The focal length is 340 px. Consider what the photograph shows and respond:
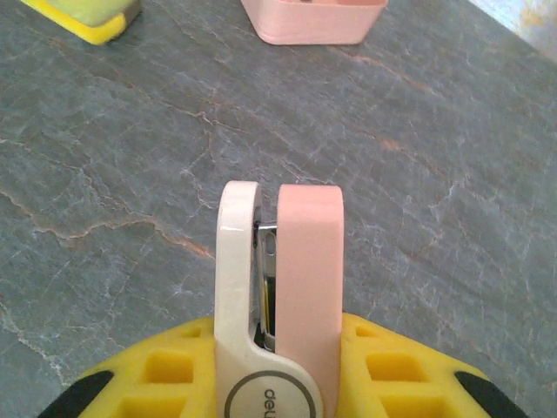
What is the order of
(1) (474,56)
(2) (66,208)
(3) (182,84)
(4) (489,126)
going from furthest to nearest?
(1) (474,56) > (4) (489,126) > (3) (182,84) > (2) (66,208)

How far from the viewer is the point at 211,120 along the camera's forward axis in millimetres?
250

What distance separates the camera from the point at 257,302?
3.29 inches

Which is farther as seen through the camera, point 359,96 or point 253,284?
point 359,96

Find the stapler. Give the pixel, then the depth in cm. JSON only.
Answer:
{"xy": [300, 262], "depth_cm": 7.8}

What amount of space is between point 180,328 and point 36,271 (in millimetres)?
135

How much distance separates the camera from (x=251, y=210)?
8.0 cm

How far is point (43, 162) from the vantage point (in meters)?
0.20

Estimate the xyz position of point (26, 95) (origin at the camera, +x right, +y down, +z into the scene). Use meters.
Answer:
(-0.170, -0.074, 0.224)

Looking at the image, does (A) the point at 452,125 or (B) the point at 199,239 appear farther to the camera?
(A) the point at 452,125

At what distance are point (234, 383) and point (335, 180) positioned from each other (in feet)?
0.66

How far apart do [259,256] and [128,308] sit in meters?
0.12

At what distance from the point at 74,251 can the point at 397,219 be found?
0.20 metres

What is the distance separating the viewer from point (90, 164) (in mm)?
209

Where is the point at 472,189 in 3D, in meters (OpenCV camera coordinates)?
(0.157, -0.014, 0.278)

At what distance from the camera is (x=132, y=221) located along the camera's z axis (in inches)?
7.73

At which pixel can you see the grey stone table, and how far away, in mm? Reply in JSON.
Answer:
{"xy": [131, 174], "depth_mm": 212}

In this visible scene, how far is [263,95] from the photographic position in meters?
0.28

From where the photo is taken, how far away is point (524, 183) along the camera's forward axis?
29.8cm
